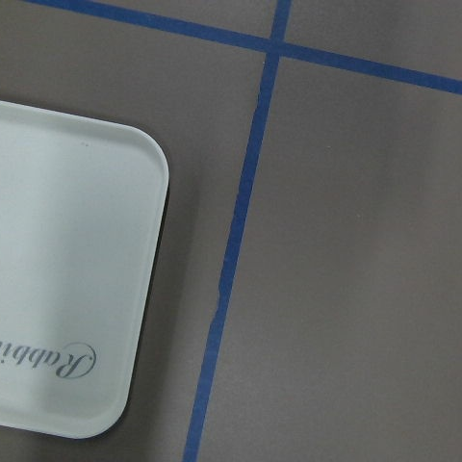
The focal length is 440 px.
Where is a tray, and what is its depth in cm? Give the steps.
Location: (61, 192)
Endpoints: (9, 425), (66, 115)
Apparent span = √((66 − 9)² + (425 − 115)²) = 315 px
Actual span ≈ 22.6 cm
Distance = focal length × actual span ÷ apparent span = 440 × 22.6 ÷ 315 = 31.6 cm
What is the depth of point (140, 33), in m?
0.321
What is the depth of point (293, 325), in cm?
32.9
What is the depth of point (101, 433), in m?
0.325
